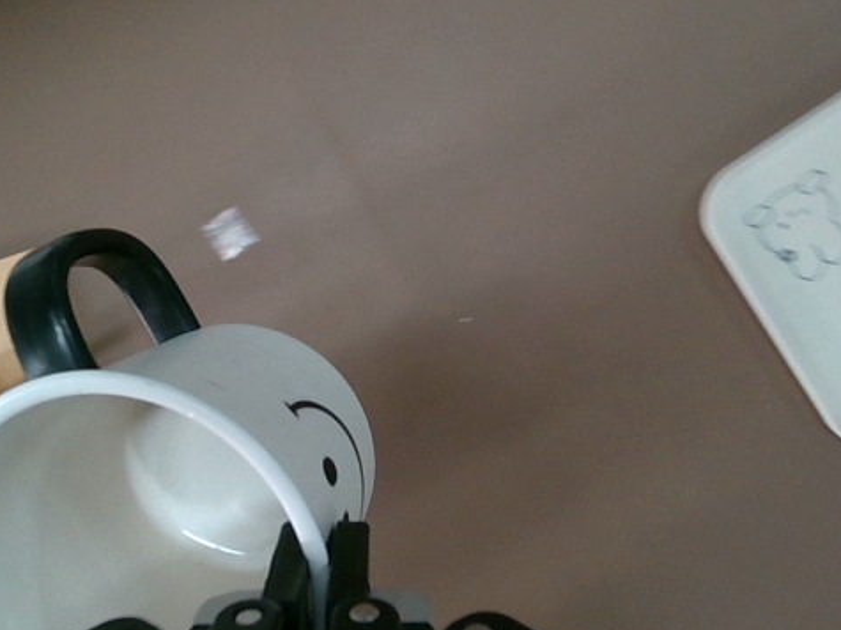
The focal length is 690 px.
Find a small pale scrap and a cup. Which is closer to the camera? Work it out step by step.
Small pale scrap: pixel (231, 234), depth ≈ 47.3 cm
Cup: pixel (133, 489), depth ≈ 20.1 cm
Depths: 20.1 < 47.3
Answer: cup
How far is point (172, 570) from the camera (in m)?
0.197
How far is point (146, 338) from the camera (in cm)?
48.1
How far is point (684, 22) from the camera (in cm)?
45.1
